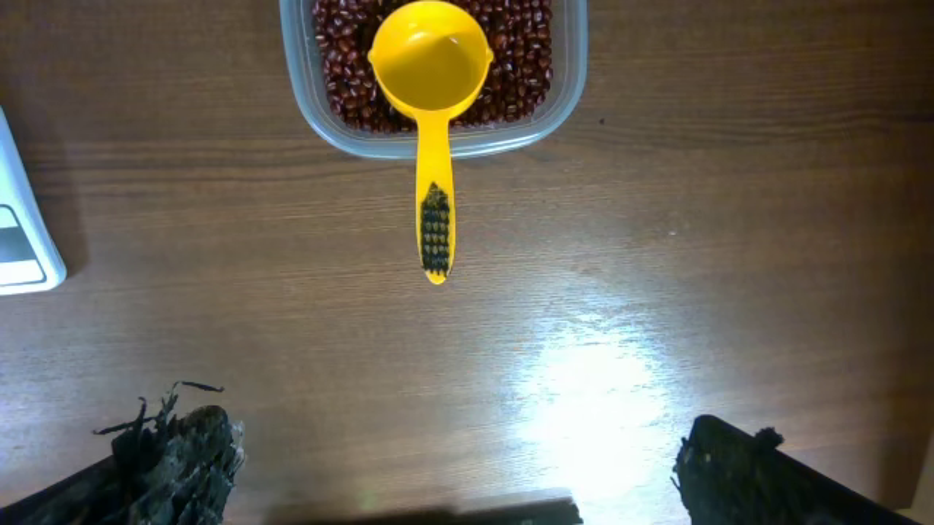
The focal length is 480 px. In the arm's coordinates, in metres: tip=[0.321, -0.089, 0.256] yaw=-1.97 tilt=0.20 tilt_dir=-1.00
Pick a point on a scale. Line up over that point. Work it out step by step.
Scale: pixel (34, 271)
Spot straight below the gripper: (428, 246)
Error right in the picture ≈ -0.266 m
Error up in the picture ≈ -0.031 m
Picture right, in the arm's axes = (cos(yaw), sin(yaw)) = (cos(-1.97), sin(-1.97)) = (-0.389, -0.921)
Picture up, in the arm's axes = (-sin(yaw), cos(yaw)) = (0.921, -0.389)
Move = error right × picture right + error up × picture up = -0.266 × (-0.389, -0.921) + (-0.031) × (0.921, -0.389) = (0.075, 0.257) m
Target = tip + move = (0.321, -0.089) + (0.075, 0.257) = (0.396, 0.168) m
Distance to move = √(0.075² + 0.257²) = 0.268 m
Lined up to begin with (within 0.02 m)? 0.268 ≥ 0.02, so no
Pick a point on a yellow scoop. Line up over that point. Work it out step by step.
Yellow scoop: pixel (429, 53)
Spot straight below the gripper: (428, 246)
Error right in the picture ≈ 0.003 m
Error up in the picture ≈ 0.106 m
Picture right, in the arm's axes = (cos(yaw), sin(yaw)) = (cos(-1.97), sin(-1.97)) = (-0.389, -0.921)
Picture up, in the arm's axes = (-sin(yaw), cos(yaw)) = (0.921, -0.389)
Move = error right × picture right + error up × picture up = 0.003 × (-0.389, -0.921) + 0.106 × (0.921, -0.389) = (0.096, -0.044) m
Target = tip + move = (0.321, -0.089) + (0.096, -0.044) = (0.417, -0.133) m
Distance to move = √(0.096² + (-0.044)²) = 0.106 m
Lined up to begin with (within 0.02 m)? 0.106 ≥ 0.02, so no
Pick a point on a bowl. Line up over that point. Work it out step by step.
Bowl: pixel (498, 137)
Spot straight below the gripper: (428, 246)
Error right in the picture ≈ 0.040 m
Error up in the picture ≈ 0.057 m
Picture right, in the arm's axes = (cos(yaw), sin(yaw)) = (cos(-1.97), sin(-1.97)) = (-0.389, -0.921)
Picture up, in the arm's axes = (-sin(yaw), cos(yaw)) = (0.921, -0.389)
Move = error right × picture right + error up × picture up = 0.040 × (-0.389, -0.921) + 0.057 × (0.921, -0.389) = (0.037, -0.059) m
Target = tip + move = (0.321, -0.089) + (0.037, -0.059) = (0.358, -0.148) m
Distance to move = √(0.037² + (-0.059)²) = 0.070 m
Lined up to begin with (within 0.02 m)? 0.070 ≥ 0.02, so no
